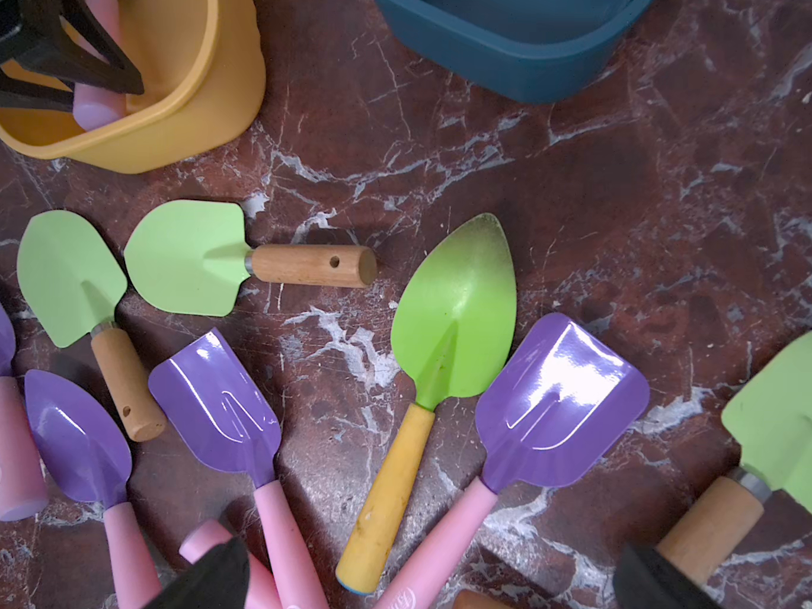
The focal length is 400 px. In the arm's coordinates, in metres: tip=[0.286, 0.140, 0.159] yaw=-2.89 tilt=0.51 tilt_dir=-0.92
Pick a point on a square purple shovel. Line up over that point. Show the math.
Square purple shovel: pixel (556, 393)
Spot straight below the gripper: (483, 427)
Error right in the picture ≈ 0.040 m
Error up in the picture ≈ 0.021 m
Picture right, in the arm's axes = (cos(yaw), sin(yaw)) = (cos(-2.89), sin(-2.89)) = (-0.969, -0.249)
Picture up, in the arm's axes = (-sin(yaw), cos(yaw)) = (0.249, -0.969)
Move = error right × picture right + error up × picture up = 0.040 × (-0.969, -0.249) + 0.021 × (0.249, -0.969) = (-0.034, -0.030) m
New position = tip + move = (0.286, 0.140) + (-0.034, -0.030) = (0.252, 0.110) m
Distance to move = √((-0.034)² + (-0.030)²) = 0.045 m
Already lined up (within 0.02 m)? 0.045 ≥ 0.02, so no
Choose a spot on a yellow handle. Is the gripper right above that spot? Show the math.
Yellow handle: pixel (387, 497)
Spot straight below the gripper: (483, 427)
Error right in the picture ≈ -0.052 m
Error up in the picture ≈ -0.037 m
Picture right, in the arm's axes = (cos(yaw), sin(yaw)) = (cos(-2.89), sin(-2.89)) = (-0.969, -0.249)
Picture up, in the arm's axes = (-sin(yaw), cos(yaw)) = (0.249, -0.969)
Move = error right × picture right + error up × picture up = -0.052 × (-0.969, -0.249) + (-0.037) × (0.249, -0.969) = (0.041, 0.049) m
New position = tip + move = (0.286, 0.140) + (0.041, 0.049) = (0.327, 0.189) m
Distance to move = √(0.041² + 0.049²) = 0.064 m
Lined up (within 0.02 m)? 0.064 ≥ 0.02, so no
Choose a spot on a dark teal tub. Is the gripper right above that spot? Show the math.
Dark teal tub: pixel (513, 50)
Spot straight below the gripper: (483, 427)
Error right in the picture ≈ 0.016 m
Error up in the picture ≈ 0.167 m
Picture right, in the arm's axes = (cos(yaw), sin(yaw)) = (cos(-2.89), sin(-2.89)) = (-0.969, -0.249)
Picture up, in the arm's axes = (-sin(yaw), cos(yaw)) = (0.249, -0.969)
Move = error right × picture right + error up × picture up = 0.016 × (-0.969, -0.249) + 0.167 × (0.249, -0.969) = (0.026, -0.166) m
New position = tip + move = (0.286, 0.140) + (0.026, -0.166) = (0.312, -0.026) m
Distance to move = √(0.026² + (-0.166)²) = 0.168 m
Lined up (within 0.02 m)? 0.168 ≥ 0.02, so no
